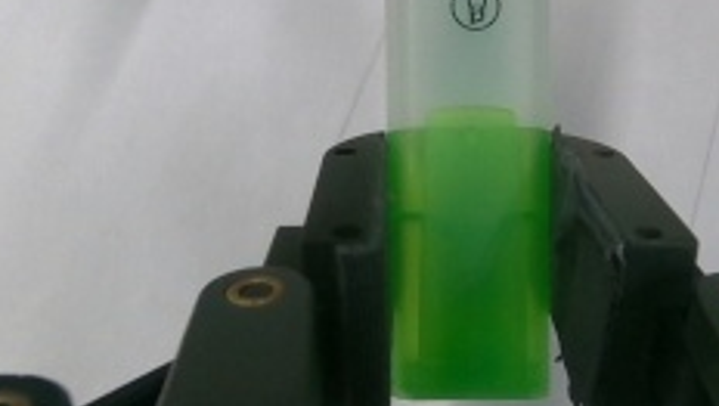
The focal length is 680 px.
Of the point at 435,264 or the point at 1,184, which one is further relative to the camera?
the point at 1,184

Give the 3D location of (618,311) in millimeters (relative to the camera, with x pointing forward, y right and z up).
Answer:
(75, 30, -13)

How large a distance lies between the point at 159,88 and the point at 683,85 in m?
0.143

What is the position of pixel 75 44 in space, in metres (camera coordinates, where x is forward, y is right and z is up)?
(0.210, -0.083, 0.046)

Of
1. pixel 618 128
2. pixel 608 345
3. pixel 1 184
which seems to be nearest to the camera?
pixel 608 345

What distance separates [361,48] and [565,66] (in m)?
0.057

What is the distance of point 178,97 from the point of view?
0.198 meters

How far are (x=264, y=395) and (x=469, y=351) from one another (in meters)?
0.034

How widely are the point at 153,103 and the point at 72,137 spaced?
2.4cm

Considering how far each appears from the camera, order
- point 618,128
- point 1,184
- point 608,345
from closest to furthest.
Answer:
point 608,345 → point 618,128 → point 1,184

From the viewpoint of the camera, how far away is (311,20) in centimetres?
20.0

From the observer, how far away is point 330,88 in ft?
0.623

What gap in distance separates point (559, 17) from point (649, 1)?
0.025 meters

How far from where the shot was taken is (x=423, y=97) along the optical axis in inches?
3.52

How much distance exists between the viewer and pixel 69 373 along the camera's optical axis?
0.562 ft

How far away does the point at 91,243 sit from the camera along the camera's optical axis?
18.5 cm

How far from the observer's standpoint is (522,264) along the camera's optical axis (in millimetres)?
87

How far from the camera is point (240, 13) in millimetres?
205

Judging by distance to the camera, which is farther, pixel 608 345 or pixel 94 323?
pixel 94 323

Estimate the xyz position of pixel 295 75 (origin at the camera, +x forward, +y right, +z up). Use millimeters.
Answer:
(194, -17, 35)

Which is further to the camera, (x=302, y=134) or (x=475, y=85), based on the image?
(x=302, y=134)

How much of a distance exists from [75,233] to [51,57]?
58 millimetres

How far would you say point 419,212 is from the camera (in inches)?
3.49
